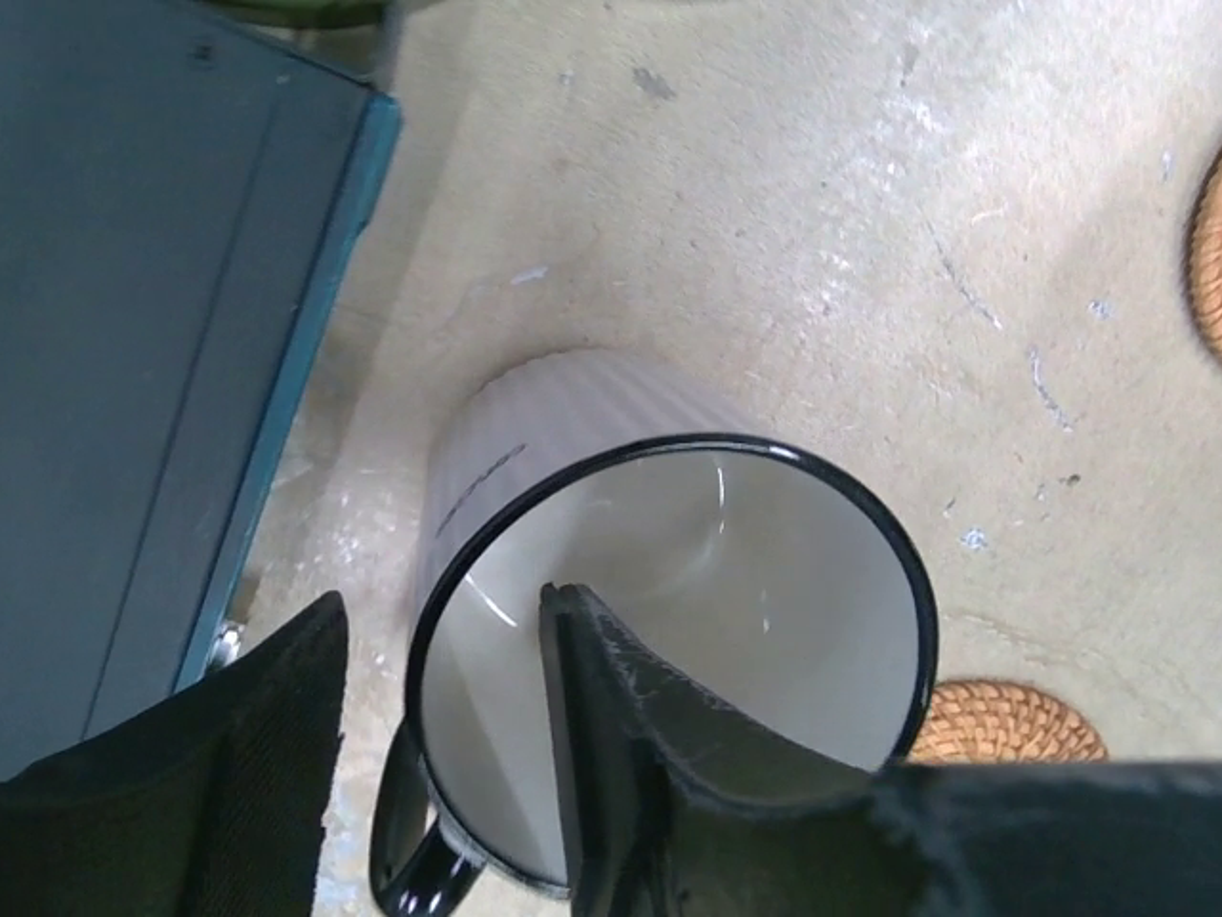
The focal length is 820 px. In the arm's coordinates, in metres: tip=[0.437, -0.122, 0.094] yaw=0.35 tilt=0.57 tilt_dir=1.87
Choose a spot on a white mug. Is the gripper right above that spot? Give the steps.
White mug: at (705, 511)
Where the gripper would land: (458, 605)
Gap right in the picture ≈ 0.067 m
Gap up in the picture ≈ -0.008 m (as if seen from straight overhead; perspective puts the point's pixel above the landing spot)
Picture right, in the arm's axes = (cos(yaw), sin(yaw)) = (cos(0.35), sin(0.35)) = (0.939, 0.343)
Picture up, in the arm's axes = (-sin(yaw), cos(yaw)) = (-0.343, 0.939)
Move = gap right · picture right + gap up · picture up = 0.067 · (0.939, 0.343) + (-0.008) · (-0.343, 0.939) = (0.066, 0.015) m
New position = tip + move = (0.437, -0.122) + (0.066, 0.015) = (0.503, -0.107) m
Distance to move = √(0.066² + 0.015²) = 0.068 m
Lined up (within 0.02 m)? 0.068 ≥ 0.02, so no
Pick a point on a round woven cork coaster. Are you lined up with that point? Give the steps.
Round woven cork coaster: at (997, 721)
Where the gripper would land: (458, 605)
Gap right in the picture ≈ 0.165 m
Gap up in the picture ≈ -0.077 m
Picture right, in the arm's axes = (cos(yaw), sin(yaw)) = (cos(0.35), sin(0.35)) = (0.939, 0.343)
Picture up, in the arm's axes = (-sin(yaw), cos(yaw)) = (-0.343, 0.939)
Move = gap right · picture right + gap up · picture up = 0.165 · (0.939, 0.343) + (-0.077) · (-0.343, 0.939) = (0.181, -0.016) m
New position = tip + move = (0.437, -0.122) + (0.181, -0.016) = (0.618, -0.138) m
Distance to move = √(0.181² + (-0.016)²) = 0.182 m
Lined up (within 0.02 m)? 0.182 ≥ 0.02, so no
